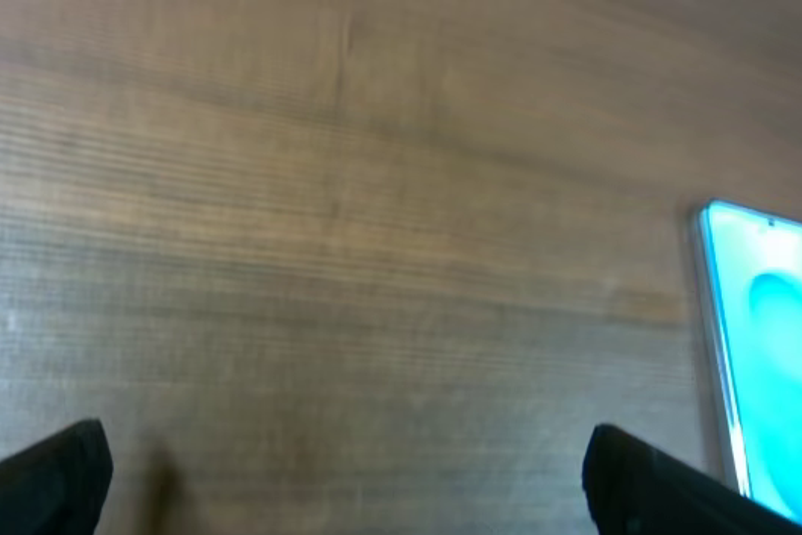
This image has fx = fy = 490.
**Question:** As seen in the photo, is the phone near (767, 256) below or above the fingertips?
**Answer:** Above.

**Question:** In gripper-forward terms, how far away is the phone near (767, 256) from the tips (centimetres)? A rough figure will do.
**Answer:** 11 centimeters.

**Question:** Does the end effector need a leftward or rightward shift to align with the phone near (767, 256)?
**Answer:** Right.

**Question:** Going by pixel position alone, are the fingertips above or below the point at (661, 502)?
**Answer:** Above.

